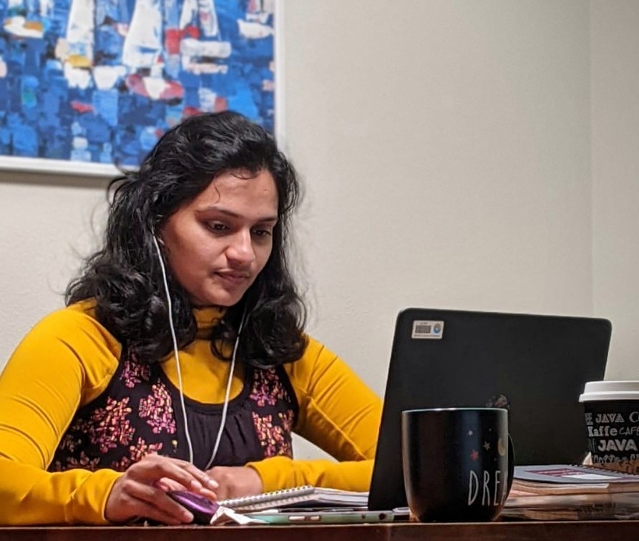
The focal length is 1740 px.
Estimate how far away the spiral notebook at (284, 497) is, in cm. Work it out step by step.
Edges: (219, 502), (368, 495)
Real size ≈ 16.2 cm
Apparent size = √((368 - 219)² + (502 - 495)²) = 149 px
Depth = focal length × real size / apparent size = 1740 × 16.2 / 149 = 189.2 cm
